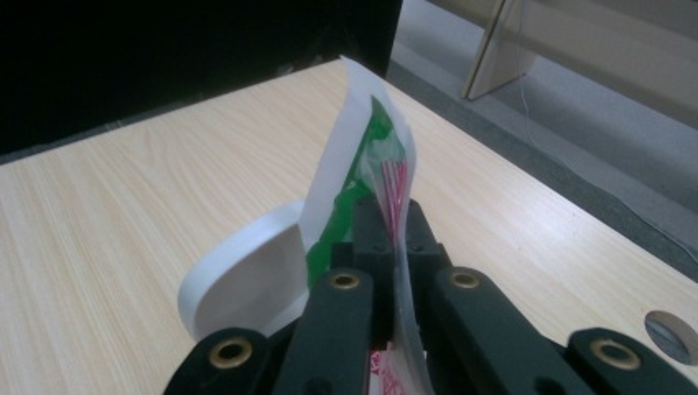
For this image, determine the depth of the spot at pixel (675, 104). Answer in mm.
approximately 1245 mm
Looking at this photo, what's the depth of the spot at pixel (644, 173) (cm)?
approximately 154.1 cm
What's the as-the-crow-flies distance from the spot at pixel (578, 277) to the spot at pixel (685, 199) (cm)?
approximately 159.4 cm
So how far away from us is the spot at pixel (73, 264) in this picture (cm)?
approximately 30.7 cm
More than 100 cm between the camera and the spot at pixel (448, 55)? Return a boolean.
true
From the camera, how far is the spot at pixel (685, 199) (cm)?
approximately 145.3 cm
